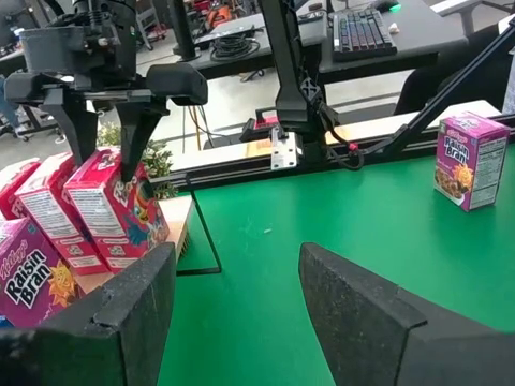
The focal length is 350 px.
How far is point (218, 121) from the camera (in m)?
3.042
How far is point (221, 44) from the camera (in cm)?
106.1
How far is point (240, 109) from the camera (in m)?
3.118
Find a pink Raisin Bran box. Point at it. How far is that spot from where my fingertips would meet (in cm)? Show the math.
Where the fingertips would meet: pixel (239, 256), depth ~ 11.0 cm
Pink Raisin Bran box: pixel (472, 137), depth ~ 43.6 cm
Forward = object depth - fingertip depth = 43.6 - 11.0 = 32.6 cm
Right of the fingertips ~ 32.7 cm
Down from the fingertips ~ -9.3 cm
Straight-line distance = sqrt(forward**2 + right**2 + down**2) = sqrt(32.6**2 + 32.7**2 + (-9.3)**2) = 47.1 cm
